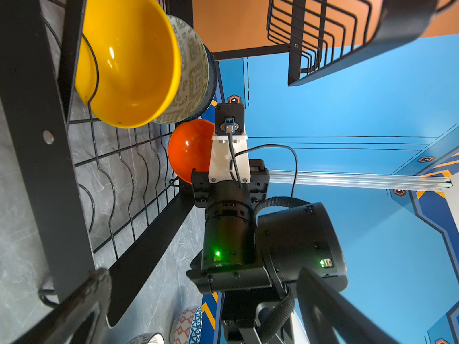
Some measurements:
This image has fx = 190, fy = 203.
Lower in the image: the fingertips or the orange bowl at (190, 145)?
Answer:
The fingertips.
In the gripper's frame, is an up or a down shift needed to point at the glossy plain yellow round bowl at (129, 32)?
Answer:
Up.
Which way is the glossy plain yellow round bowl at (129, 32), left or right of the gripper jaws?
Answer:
Left.
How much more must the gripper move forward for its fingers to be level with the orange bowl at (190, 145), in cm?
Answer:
Around 27.7cm.
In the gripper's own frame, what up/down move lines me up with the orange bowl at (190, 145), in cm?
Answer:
3.6cm down.
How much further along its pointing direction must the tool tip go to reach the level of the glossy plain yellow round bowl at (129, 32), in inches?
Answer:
Around 6.1in.
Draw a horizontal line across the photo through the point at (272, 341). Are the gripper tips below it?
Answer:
No.
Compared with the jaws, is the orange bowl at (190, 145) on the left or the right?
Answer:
Left.
